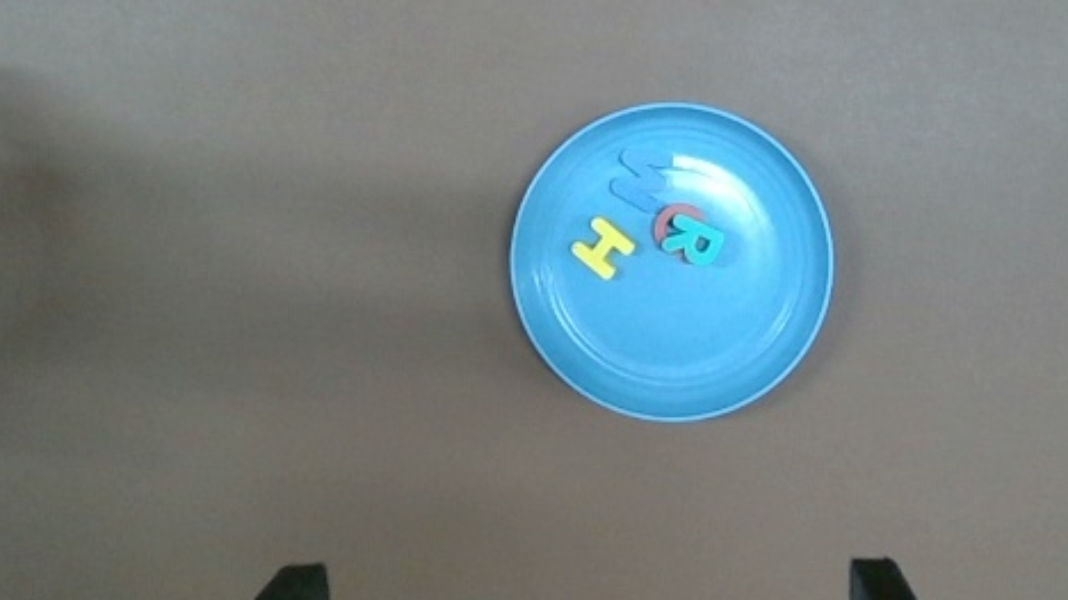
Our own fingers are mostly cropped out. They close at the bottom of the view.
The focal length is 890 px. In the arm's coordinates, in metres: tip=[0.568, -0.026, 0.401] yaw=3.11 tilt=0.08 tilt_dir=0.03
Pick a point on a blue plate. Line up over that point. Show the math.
Blue plate: pixel (674, 242)
Going straight down, the gripper lands at: (680, 270)
Offset right in the picture ≈ -0.004 m
Offset up in the picture ≈ 0.018 m
Picture right, in the arm's axes = (cos(yaw), sin(yaw)) = (cos(3.11), sin(3.11)) = (-1.000, 0.032)
Picture up, in the arm's axes = (-sin(yaw), cos(yaw)) = (-0.032, -1.000)
Move = offset right × picture right + offset up × picture up = -0.004 × (-1.000, 0.032) + 0.018 × (-0.032, -1.000) = (0.003, -0.018) m
Goal = tip + move = (0.568, -0.026) + (0.003, -0.018) = (0.571, -0.044) m
Length of the move = √(0.003² + (-0.018)²) = 0.018 m
Already lined up (within 0.02 m)? 0.018 < 0.02, so yes
